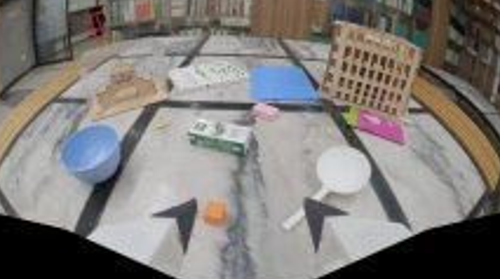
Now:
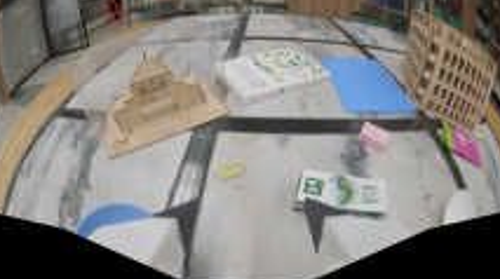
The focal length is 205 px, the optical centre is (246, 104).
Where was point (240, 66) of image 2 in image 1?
[185, 72]
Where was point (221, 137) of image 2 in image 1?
[161, 110]
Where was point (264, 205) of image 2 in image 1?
[174, 140]
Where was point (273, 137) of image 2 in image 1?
[192, 110]
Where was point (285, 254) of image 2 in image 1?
[178, 164]
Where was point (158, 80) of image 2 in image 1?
[127, 75]
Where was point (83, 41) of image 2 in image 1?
[67, 53]
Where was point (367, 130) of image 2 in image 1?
[259, 106]
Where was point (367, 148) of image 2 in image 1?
[257, 119]
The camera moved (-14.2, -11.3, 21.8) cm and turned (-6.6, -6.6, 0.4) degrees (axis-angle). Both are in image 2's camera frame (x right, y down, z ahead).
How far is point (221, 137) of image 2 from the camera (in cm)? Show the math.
In image 1: (161, 110)
Lens distortion: too large to triangulate
Depth ≈ 39.3 cm
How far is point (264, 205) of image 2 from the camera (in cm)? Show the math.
In image 1: (174, 140)
Lens distortion: too large to triangulate
Depth ≈ 27.2 cm
